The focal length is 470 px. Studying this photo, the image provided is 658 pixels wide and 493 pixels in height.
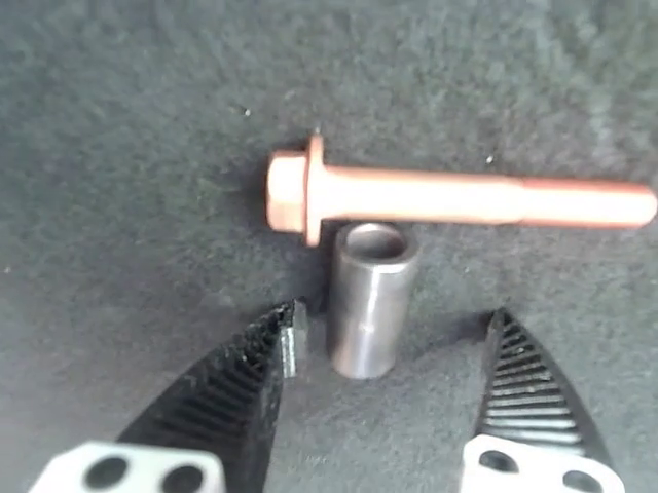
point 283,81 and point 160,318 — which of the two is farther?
point 160,318

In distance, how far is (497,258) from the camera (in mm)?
120

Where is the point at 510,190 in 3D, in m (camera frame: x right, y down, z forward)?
(0.040, -0.010, 0.101)

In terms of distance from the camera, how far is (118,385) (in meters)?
0.15

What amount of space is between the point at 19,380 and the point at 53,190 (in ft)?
0.25

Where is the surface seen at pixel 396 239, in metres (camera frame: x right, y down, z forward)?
(0.017, 0.000, 0.108)

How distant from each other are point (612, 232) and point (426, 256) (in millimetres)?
45

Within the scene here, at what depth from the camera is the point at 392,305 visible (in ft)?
0.35

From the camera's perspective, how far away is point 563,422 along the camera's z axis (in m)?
0.09

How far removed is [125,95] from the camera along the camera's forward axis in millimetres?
99

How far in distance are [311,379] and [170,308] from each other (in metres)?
0.05

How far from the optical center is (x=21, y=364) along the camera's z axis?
0.15 meters

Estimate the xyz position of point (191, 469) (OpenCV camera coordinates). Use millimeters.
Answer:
(-21, 37, 74)

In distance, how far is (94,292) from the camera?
0.13 meters

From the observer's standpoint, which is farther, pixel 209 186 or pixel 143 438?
pixel 209 186

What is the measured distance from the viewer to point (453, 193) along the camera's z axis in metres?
0.10

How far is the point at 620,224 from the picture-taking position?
0.10 m

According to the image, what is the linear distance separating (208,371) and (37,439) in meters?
0.11

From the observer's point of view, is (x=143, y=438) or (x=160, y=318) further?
(x=160, y=318)

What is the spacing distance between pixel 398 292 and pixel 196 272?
0.06m
